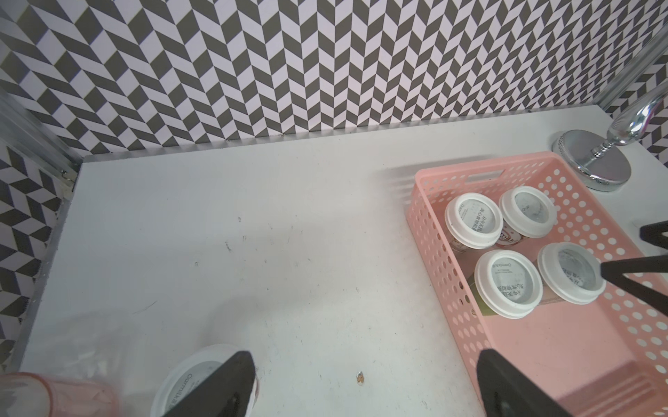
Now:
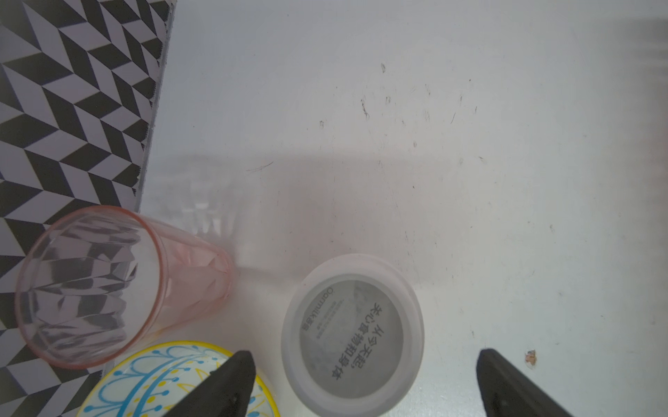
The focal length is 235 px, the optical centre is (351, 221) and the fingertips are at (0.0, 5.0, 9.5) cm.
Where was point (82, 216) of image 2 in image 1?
out of view
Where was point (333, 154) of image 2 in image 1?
[206, 282]
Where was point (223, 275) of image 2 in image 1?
[107, 405]
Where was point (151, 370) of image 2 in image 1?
out of view
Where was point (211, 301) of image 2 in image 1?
out of view
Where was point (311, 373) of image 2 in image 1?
out of view
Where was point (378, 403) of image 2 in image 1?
out of view
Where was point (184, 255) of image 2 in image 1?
[73, 395]
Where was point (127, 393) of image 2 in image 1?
out of view
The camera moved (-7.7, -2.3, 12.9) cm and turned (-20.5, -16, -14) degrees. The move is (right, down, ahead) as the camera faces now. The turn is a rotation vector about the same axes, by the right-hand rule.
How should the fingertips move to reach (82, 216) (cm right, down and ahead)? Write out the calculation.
Same point in image 1: out of view, so can't triangulate
Estimated depth ≈ 12.3 cm
Right of the camera = (x - centre x) * depth / focal length = (82 - 351) * 12.3 / 235 = -14.1 cm
Down from the camera = (y - centre y) * depth / focal length = (216 - 221) * 12.3 / 235 = -0.3 cm
Offset = (right, down, depth) - fingertips = (-14.1, -0.3, 12.3) - (0.0, 5.0, 9.5) = (-14.1, -5.3, 2.8) cm
If I closed now, would that point be between the fingertips? no
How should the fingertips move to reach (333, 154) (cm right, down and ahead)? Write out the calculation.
Same point in image 1: (206, 282)
Lens distortion: small
With the camera's turn undone = (206, 282) rotated by (20.5, 16, 14) degrees = (286, 170)
Parallax in x = 286 - 333 = -47 px
Pixels from centre = 286 - 351 = -65 px
Depth = (focal length * move right - pixels from centre * move ahead) / parallax = (235 * (-7.7) - (-65) * 12.9) / (-47) = (-1809.5 - (-838.5)) / (-47) = -971 / (-47) = 20.7 cm
Right of the camera ≈ -1.6 cm
Down from the camera ≈ -5.5 cm
Offset = (right, down, depth) - fingertips = (-1.6, -5.5, 20.7) - (0.0, 5.0, 9.5) = (-1.6, -10.5, 11.2) cm
If I closed now, would that point be between the fingertips? no
